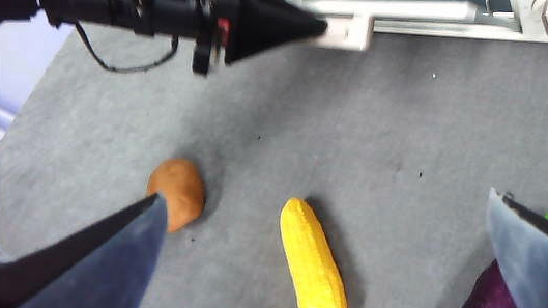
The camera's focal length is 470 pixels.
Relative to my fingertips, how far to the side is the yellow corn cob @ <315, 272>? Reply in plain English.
The off-center distance of the yellow corn cob @ <315, 272> from the gripper centerline is 1.6cm to the left.
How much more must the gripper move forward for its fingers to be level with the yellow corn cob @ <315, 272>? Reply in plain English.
The forward offset of the yellow corn cob @ <315, 272> from the gripper's fingertips along the gripper's axis is 22.8cm.
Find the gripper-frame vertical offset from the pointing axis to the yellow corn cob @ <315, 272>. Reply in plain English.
The TCP, moving up or down in the gripper frame to center on the yellow corn cob @ <315, 272>, needs to go 21.4cm down.
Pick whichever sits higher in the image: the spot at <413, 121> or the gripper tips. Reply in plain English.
The spot at <413, 121> is higher in the image.
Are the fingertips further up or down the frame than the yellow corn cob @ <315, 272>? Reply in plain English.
In the frame, the fingertips appear further up.
